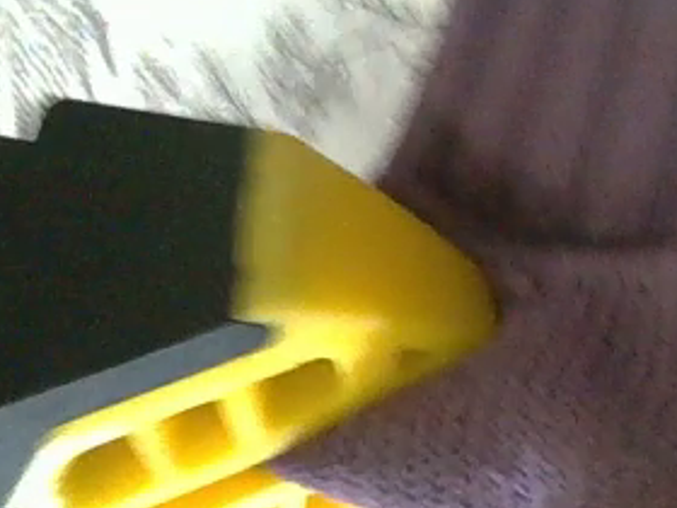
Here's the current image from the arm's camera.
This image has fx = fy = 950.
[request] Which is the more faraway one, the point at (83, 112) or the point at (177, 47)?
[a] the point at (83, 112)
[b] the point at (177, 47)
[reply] [b]
